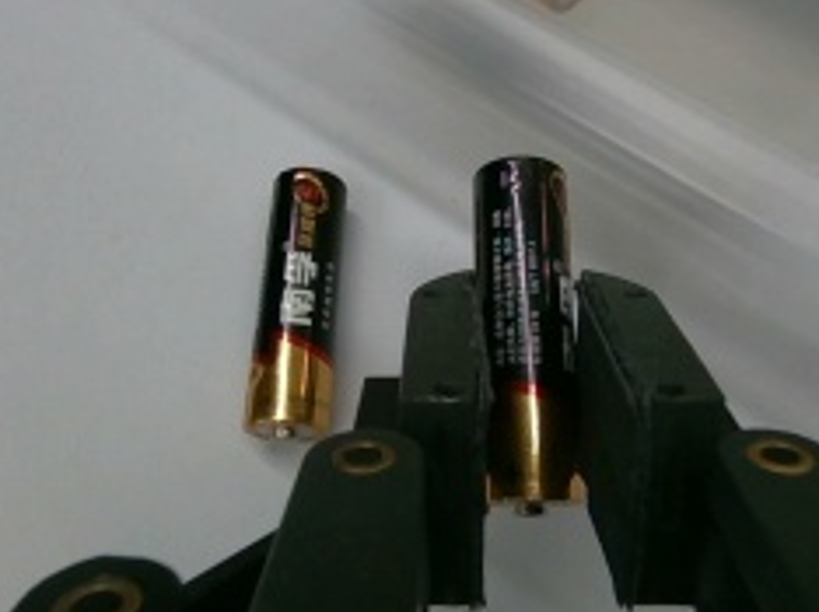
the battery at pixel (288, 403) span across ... 1.3 cm
